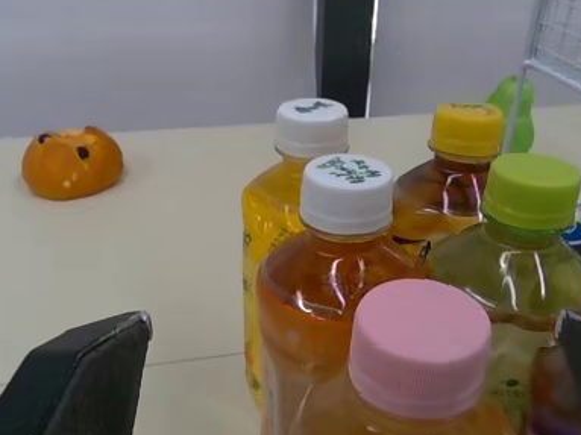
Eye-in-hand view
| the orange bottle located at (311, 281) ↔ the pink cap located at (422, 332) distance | 7.2 cm. |
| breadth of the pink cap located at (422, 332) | 2.9 cm. |
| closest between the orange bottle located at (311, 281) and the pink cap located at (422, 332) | The pink cap. |
